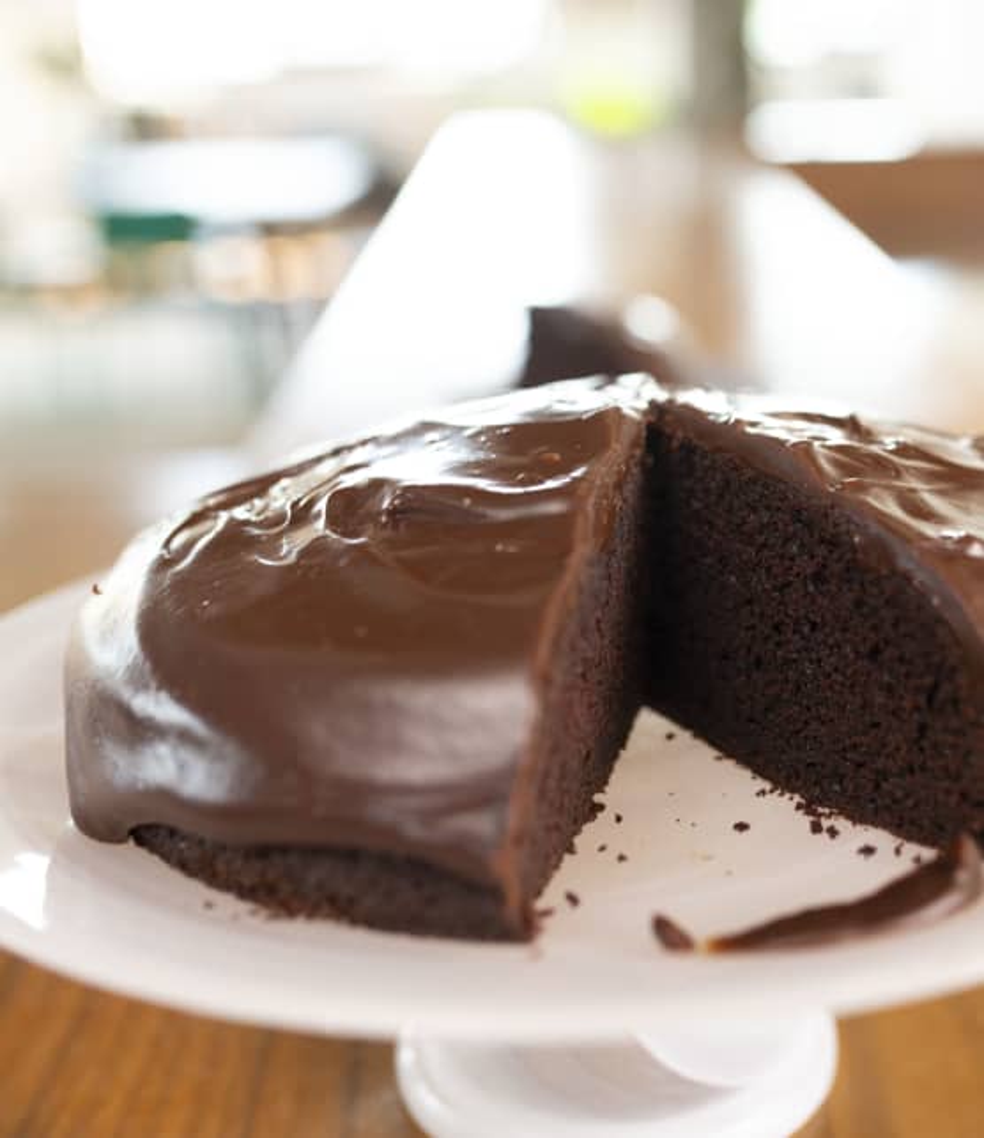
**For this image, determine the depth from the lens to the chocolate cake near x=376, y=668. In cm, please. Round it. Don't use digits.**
Forty-three centimetres

